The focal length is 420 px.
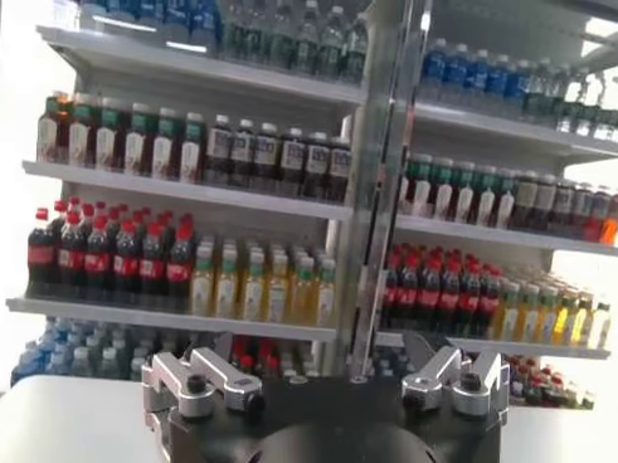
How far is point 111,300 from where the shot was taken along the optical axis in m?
1.113

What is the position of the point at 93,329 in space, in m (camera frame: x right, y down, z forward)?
(-0.667, 0.301, 1.252)

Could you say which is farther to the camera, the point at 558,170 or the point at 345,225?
the point at 558,170

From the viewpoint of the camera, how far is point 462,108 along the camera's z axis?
1331 mm

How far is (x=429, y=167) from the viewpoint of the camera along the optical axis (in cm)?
131.4

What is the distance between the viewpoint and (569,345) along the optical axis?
4.654 feet

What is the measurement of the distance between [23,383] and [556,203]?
4.983ft

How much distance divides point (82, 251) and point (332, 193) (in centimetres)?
71.7

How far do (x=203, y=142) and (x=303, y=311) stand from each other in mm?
568

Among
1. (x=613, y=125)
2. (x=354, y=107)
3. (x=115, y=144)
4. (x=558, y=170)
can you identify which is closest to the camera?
(x=115, y=144)

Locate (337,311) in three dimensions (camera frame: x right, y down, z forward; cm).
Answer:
(8.5, 23.7, 123.4)

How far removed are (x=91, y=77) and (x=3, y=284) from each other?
83.7cm

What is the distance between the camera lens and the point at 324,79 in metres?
1.248

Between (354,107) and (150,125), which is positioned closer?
(150,125)

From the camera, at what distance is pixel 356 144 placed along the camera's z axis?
50.83 inches

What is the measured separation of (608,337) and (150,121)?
5.402 feet

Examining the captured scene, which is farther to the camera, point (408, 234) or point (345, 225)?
point (408, 234)

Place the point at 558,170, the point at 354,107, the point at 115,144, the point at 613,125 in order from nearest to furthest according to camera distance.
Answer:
1. the point at 115,144
2. the point at 354,107
3. the point at 613,125
4. the point at 558,170

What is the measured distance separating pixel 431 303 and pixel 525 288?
339mm

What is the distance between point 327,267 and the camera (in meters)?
1.234

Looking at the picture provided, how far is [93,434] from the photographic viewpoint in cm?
48.6

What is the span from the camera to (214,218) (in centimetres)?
144.0

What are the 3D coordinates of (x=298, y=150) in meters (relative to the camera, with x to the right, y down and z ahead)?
(-0.030, -0.235, 1.209)
